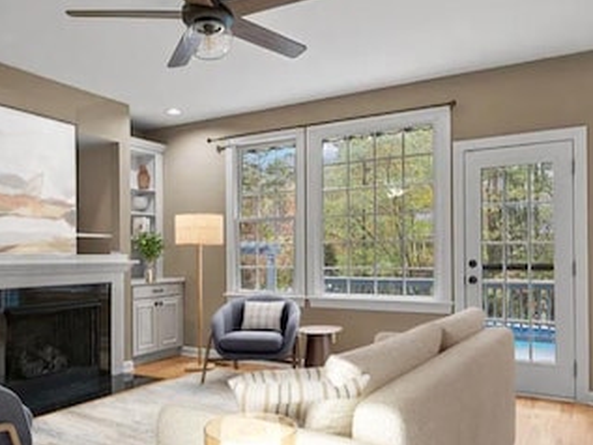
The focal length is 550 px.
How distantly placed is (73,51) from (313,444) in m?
3.64

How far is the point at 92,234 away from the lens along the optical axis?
209 inches

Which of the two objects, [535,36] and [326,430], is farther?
[535,36]

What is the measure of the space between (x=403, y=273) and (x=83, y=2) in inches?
131

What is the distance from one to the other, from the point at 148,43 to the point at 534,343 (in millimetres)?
3709

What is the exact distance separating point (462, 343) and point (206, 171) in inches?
165

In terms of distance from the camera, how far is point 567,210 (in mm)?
4335

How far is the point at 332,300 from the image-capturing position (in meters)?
5.31

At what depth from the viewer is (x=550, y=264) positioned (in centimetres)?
438

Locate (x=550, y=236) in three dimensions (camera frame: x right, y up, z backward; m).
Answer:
(1.96, -0.12, -4.39)

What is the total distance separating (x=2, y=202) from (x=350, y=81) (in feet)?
10.1

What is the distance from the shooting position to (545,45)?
423 cm

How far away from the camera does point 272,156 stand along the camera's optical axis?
5825mm

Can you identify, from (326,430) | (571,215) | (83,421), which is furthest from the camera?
(571,215)

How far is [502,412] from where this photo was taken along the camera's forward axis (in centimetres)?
268

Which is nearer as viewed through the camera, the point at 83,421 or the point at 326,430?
the point at 326,430

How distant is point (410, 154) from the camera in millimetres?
5062

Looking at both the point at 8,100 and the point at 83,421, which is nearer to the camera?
the point at 83,421

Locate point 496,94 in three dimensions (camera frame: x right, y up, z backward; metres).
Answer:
(1.61, 1.03, -4.68)

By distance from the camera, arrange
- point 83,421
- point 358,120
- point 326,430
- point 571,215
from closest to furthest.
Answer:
1. point 326,430
2. point 83,421
3. point 571,215
4. point 358,120

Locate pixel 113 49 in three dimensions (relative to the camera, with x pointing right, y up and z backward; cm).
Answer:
(-136, 126, -409)

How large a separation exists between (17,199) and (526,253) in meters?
4.07

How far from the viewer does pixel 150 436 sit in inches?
130
